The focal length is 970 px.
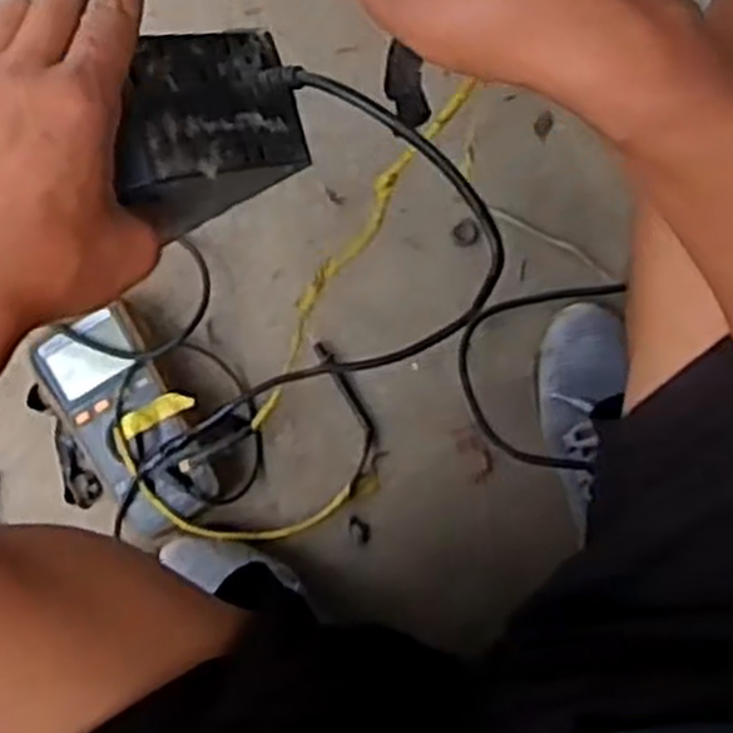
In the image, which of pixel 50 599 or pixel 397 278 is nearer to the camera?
pixel 50 599

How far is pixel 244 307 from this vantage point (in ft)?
2.52

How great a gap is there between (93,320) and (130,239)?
38.7 centimetres

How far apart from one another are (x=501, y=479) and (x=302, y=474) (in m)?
0.15

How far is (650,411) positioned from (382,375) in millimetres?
323

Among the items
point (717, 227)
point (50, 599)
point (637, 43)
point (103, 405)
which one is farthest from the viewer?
point (103, 405)

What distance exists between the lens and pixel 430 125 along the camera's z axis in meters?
0.45

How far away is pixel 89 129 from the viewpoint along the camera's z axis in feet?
1.14

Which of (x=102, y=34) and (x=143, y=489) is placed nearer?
(x=102, y=34)

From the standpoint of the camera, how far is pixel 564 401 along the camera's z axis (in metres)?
0.69

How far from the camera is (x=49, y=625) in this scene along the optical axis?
14.47 inches

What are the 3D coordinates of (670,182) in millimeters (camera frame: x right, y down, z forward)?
(102, -62, 321)

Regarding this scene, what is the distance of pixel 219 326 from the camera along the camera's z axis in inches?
30.16

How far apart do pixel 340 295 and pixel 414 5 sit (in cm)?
42.9

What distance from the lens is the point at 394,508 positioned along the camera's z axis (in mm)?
740

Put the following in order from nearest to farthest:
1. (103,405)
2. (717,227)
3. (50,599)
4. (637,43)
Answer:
(637,43) → (717,227) → (50,599) → (103,405)

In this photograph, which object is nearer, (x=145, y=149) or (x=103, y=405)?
(x=145, y=149)

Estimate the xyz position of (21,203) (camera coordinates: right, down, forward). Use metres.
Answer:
(-0.118, -0.056, 0.336)

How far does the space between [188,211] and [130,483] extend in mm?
294

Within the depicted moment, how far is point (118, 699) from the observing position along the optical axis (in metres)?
0.38

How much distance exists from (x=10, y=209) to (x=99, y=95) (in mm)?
53

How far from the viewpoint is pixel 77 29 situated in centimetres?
36.1

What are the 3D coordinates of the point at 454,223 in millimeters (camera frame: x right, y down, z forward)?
(67, -110, 742)
